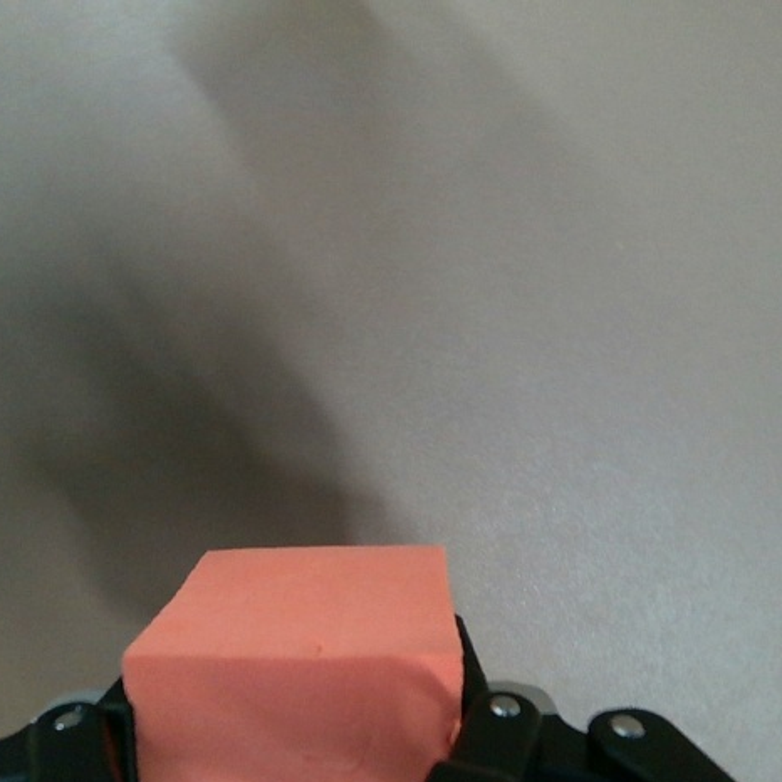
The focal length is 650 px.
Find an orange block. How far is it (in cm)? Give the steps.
Pixel: (297, 675)
Endpoints: (125, 680), (462, 674)
Apparent span = √((462 − 125)² + (680 − 674)²) = 337 px
Real span ≈ 6.0 cm
Distance from the camera = focal length × real span ÷ apparent span = 650 × 6.0 ÷ 337 = 11.6 cm
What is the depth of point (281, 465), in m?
0.225
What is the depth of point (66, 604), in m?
0.227
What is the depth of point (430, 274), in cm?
22.6
